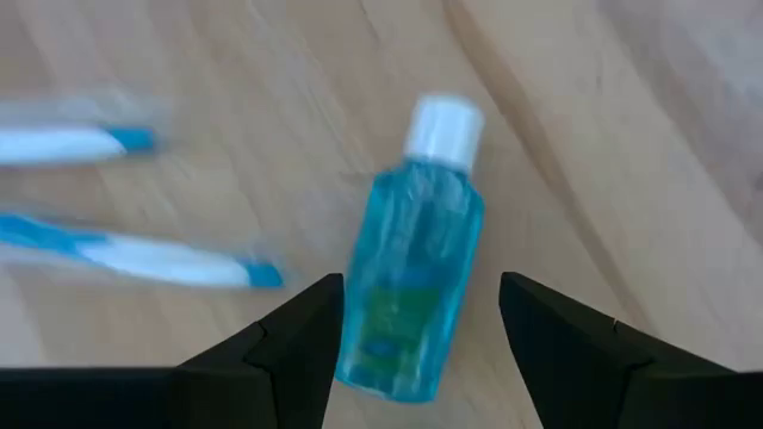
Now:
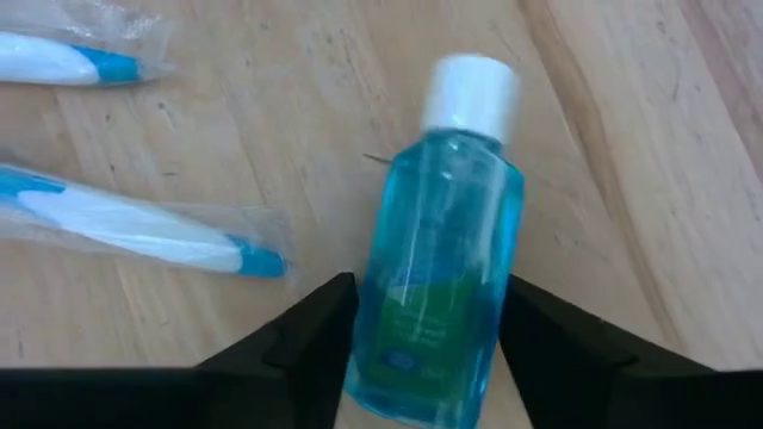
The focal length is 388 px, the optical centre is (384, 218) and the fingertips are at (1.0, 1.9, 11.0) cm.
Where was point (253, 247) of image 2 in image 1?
[254, 264]
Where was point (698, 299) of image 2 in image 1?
[652, 275]
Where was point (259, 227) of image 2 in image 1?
[257, 247]
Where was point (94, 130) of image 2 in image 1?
[127, 190]
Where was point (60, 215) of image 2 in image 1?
[108, 258]
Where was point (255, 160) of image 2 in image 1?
[250, 192]
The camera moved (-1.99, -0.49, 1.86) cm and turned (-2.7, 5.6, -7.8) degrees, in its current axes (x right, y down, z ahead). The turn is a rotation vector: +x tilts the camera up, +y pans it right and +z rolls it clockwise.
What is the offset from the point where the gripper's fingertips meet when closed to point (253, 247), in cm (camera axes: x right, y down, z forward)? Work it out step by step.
Match in image 1: (254, 264)
Lens distortion: small
Corrected for the turn = (254, 264) rotated by (2.7, -5.6, 7.8) degrees = (207, 226)
Shift in x = 207 - 253 = -46 px
Pixels from centre = 207 - 384 = -177 px
Depth = (focal length * move right - pixels from centre * move ahead) / shift = (388 * (-1.99) - (-177) * 1.86) / (-46) = (-772.12 - (-329.22)) / (-46) = -442.9 / (-46) = 9.6 cm
Right of the camera = (x - centre x) * depth / focal length = (253 - 384) * 9.6 / 388 = -3.2 cm
Down from the camera = (y - centre y) * depth / focal length = (247 - 218) * 9.6 / 388 = 0.7 cm
From the fingertips = (right, down, depth) - fingertips = (-3.2, 0.7, 9.6) - (1.0, 1.9, 11.0) = (-4.2, -1.2, -1.4) cm
Between the fingers? maybe
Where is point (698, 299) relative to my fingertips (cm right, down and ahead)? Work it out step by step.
Match in image 1: (652, 275)
Lens distortion: small
Corrected for the turn = (652, 275) rotated by (2.7, -5.6, 7.8) degrees = (590, 285)
Shift in x = 590 - 698 = -108 px
Pixels from centre = 590 - 384 = 206 px
Depth = (focal length * move right - pixels from centre * move ahead) / shift = (388 * (-1.99) - 206 * 1.86) / (-108) = (-772.12 - 383.16) / (-108) = -1155.28 / (-108) = 10.7 cm
Right of the camera ≈ 8.8 cm
Down from the camera ≈ 2.3 cm
From the fingertips = (right, down, depth) - fingertips = (8.8, 2.3, 10.7) - (1.0, 1.9, 11.0) = (7.8, 0.4, -0.3) cm
Between the fingers? no
